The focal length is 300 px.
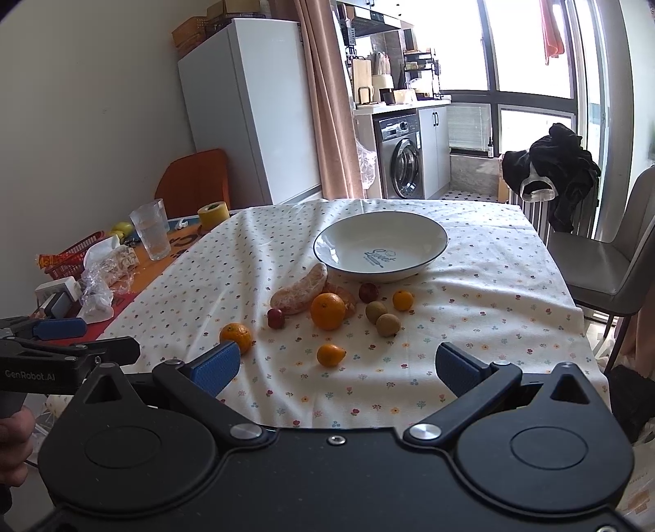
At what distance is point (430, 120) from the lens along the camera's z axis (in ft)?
7.447

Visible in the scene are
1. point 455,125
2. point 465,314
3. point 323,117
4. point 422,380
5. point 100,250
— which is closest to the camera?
point 422,380

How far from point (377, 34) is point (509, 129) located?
1600 millimetres

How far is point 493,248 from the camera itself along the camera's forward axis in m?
0.461

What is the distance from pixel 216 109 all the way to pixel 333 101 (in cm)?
56.5

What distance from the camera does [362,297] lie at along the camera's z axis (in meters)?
0.401

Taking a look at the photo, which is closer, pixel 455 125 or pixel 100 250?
pixel 100 250

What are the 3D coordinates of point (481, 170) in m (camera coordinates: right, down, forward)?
(1.436, -0.995, 2.669)

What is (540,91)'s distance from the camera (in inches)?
75.26

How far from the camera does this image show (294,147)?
131.1cm

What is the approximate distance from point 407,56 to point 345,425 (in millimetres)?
3220

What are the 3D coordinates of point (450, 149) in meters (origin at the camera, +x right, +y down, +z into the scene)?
(1.135, -1.209, 2.728)

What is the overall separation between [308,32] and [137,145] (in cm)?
100.0

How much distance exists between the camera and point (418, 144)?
7.155 feet

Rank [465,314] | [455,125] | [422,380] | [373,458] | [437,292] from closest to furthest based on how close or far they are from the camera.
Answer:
[373,458] < [422,380] < [465,314] < [437,292] < [455,125]

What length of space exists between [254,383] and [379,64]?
2.896 metres

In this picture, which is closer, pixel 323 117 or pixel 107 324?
pixel 107 324

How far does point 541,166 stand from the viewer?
1.027 m

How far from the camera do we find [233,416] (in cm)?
6.1

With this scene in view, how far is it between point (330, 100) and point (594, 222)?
1.387 m

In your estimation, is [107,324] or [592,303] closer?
[107,324]

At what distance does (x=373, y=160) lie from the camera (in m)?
1.735

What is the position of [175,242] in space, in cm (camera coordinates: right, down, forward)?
(-42.8, -7.5, 73.0)
